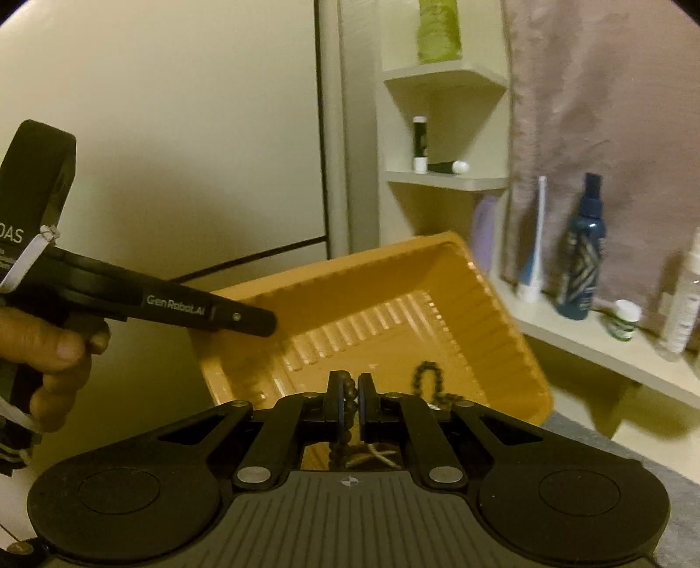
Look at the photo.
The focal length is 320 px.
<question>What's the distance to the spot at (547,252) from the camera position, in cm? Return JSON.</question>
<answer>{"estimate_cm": 31.4}</answer>
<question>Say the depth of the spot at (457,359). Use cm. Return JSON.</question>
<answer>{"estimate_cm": 33.2}</answer>
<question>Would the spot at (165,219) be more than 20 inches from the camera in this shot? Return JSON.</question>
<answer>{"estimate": false}</answer>
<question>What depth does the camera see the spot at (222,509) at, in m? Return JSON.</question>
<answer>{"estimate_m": 0.045}</answer>
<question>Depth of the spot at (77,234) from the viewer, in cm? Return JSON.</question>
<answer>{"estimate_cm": 31.8}</answer>
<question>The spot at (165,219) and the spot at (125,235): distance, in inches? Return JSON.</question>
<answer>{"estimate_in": 2.4}</answer>
